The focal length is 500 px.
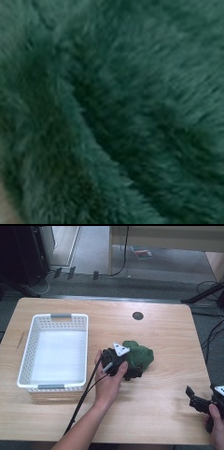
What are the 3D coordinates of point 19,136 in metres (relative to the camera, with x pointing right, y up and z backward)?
(-0.021, -0.005, -0.116)

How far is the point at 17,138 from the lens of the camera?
11.7 centimetres

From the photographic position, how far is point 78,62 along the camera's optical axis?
105mm

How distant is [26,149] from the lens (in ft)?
0.37

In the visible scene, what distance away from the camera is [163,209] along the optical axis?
0.09 m

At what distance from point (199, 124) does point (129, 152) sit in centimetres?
1.4

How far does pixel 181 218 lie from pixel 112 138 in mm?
20

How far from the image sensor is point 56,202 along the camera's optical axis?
0.333 ft

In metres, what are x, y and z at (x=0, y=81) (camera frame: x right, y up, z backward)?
(-0.027, 0.008, -0.121)

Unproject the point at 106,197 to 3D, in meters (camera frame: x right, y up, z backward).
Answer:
(-0.001, -0.015, -0.091)

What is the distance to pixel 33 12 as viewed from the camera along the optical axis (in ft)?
0.40

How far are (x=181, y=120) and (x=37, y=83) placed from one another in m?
0.04

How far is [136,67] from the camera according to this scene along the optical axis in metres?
0.10

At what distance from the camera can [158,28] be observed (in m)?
0.10

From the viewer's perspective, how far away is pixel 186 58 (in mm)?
100
